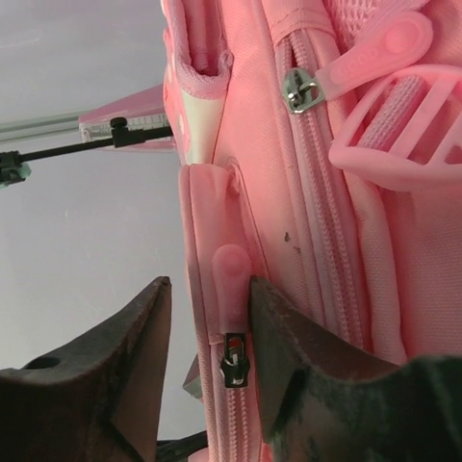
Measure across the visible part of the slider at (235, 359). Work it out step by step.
Real span ≈ 1.8 cm
Opposite edges: (235, 333), (235, 388)
Apparent span = 388 - 333 = 55 px
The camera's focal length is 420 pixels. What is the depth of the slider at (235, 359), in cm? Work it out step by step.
Distance = focal length · real span / apparent span = 420 · 1.8 / 55 = 13.7 cm
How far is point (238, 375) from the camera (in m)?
0.140
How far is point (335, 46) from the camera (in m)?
0.140
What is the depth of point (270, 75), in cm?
14.8
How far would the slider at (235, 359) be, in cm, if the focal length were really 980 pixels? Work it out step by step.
Distance = focal length · real span / apparent span = 980 · 1.8 / 55 = 32.1 cm
